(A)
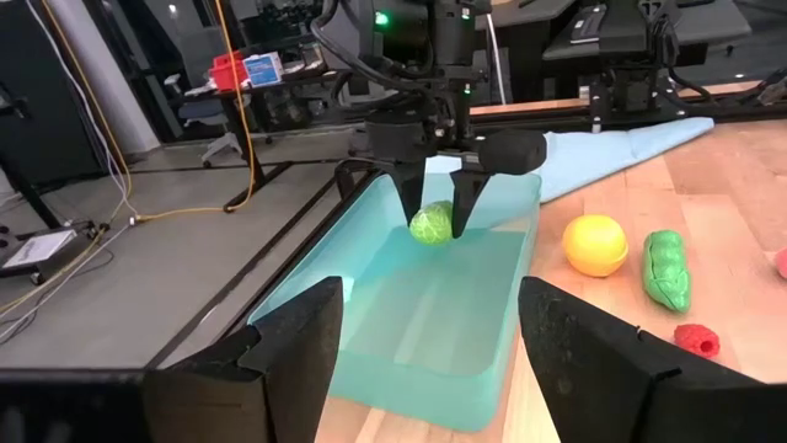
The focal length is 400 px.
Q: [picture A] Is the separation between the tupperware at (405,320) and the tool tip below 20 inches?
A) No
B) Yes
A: B
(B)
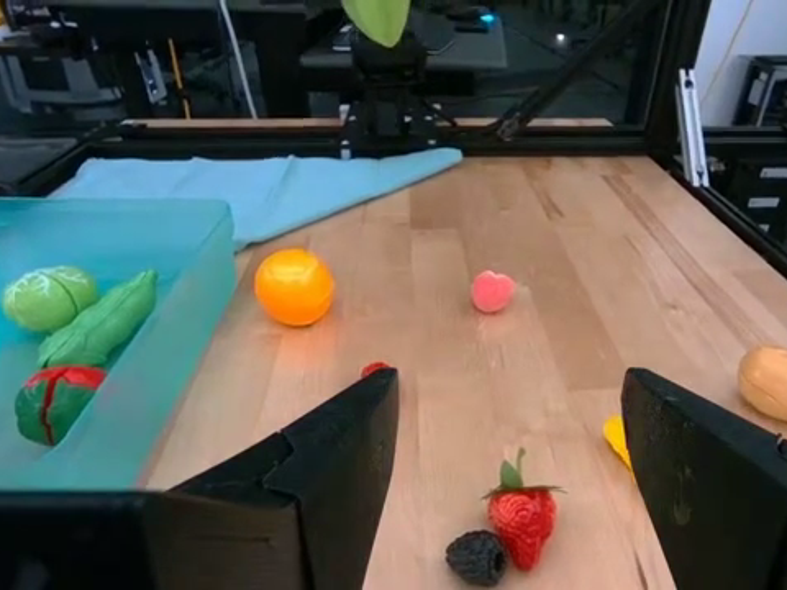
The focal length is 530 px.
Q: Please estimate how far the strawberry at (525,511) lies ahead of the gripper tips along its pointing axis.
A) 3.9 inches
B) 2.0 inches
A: A
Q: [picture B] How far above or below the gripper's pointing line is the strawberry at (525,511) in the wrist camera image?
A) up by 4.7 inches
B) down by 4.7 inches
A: B
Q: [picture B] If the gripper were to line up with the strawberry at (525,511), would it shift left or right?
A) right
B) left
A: A
